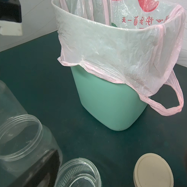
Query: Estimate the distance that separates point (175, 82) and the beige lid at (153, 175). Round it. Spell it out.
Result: Twenty centimetres
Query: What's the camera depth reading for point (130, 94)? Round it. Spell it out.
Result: Twenty-four centimetres
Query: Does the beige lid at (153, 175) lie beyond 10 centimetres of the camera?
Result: Yes
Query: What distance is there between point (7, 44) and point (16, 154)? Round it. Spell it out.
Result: Sixty-five centimetres
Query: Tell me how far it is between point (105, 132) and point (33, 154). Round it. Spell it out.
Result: Seventeen centimetres
